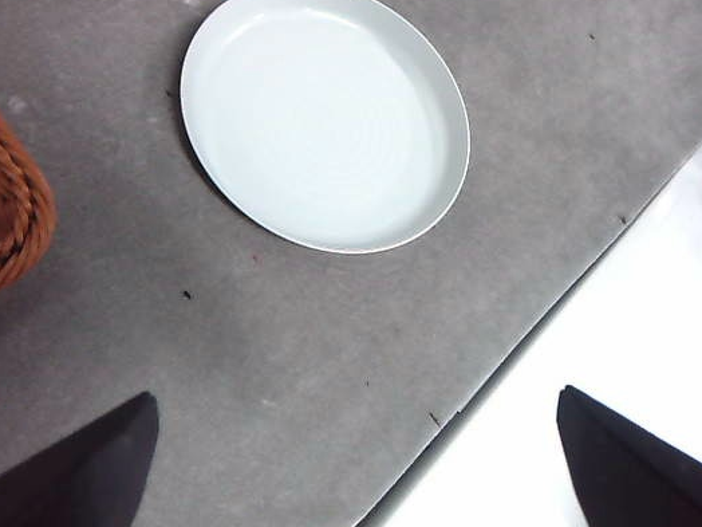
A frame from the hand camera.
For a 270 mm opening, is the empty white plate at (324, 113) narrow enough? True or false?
true

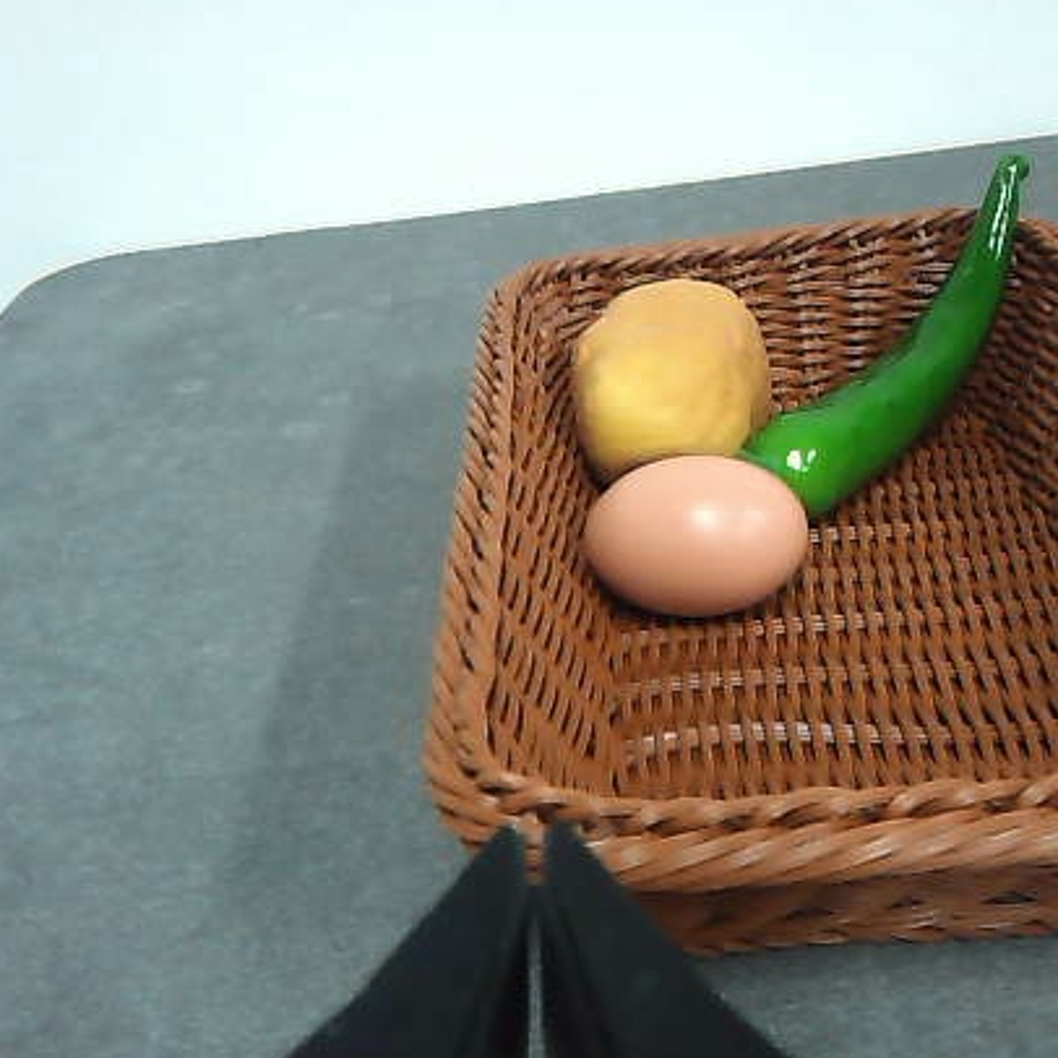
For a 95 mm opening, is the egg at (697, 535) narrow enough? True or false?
true

